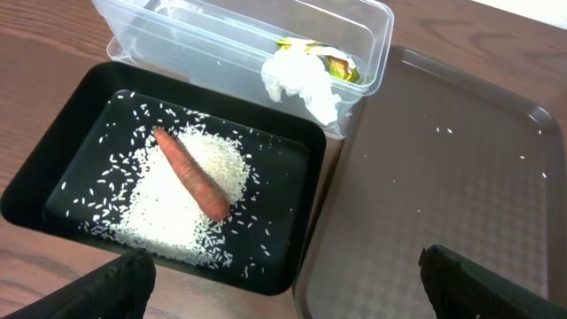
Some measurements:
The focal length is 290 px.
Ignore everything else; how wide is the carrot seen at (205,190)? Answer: The breadth of the carrot seen at (205,190) is about 2.4 centimeters.
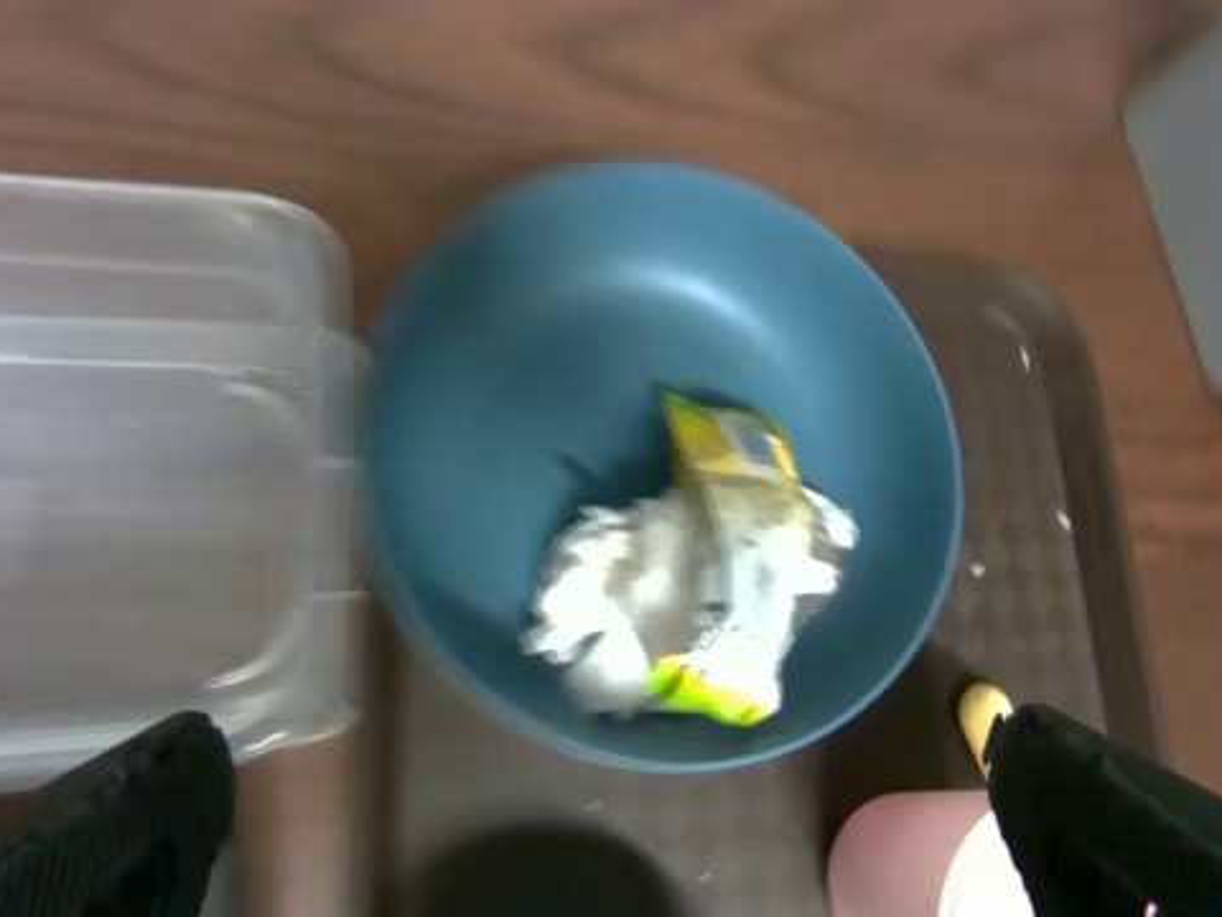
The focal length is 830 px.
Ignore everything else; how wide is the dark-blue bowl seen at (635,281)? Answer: The breadth of the dark-blue bowl seen at (635,281) is about 19.7 centimeters.
